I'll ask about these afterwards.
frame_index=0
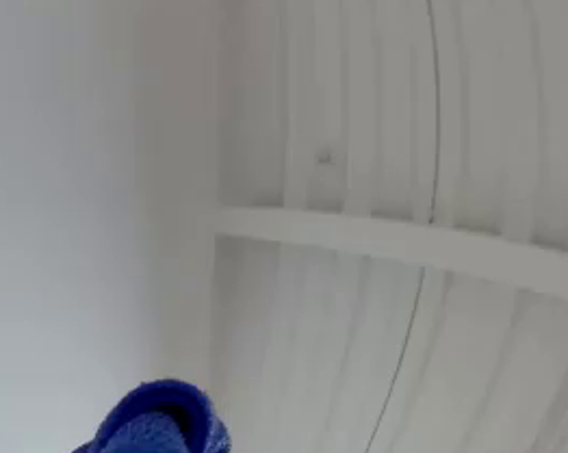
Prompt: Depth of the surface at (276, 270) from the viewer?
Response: approx. 137.8 centimetres

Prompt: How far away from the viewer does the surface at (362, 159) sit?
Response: approx. 117.8 centimetres

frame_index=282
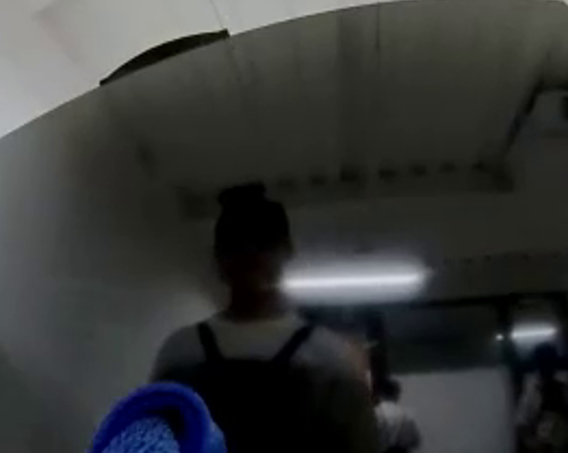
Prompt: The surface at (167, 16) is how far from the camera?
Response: approx. 148.4 centimetres

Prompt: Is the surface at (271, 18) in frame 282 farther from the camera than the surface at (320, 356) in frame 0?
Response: yes

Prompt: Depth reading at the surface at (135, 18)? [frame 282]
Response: approx. 143.8 centimetres

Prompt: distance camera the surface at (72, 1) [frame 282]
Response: approx. 125.6 centimetres

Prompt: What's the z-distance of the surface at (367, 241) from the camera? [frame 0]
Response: approx. 118.4 centimetres

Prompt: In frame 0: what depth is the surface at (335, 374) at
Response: approx. 130.4 centimetres

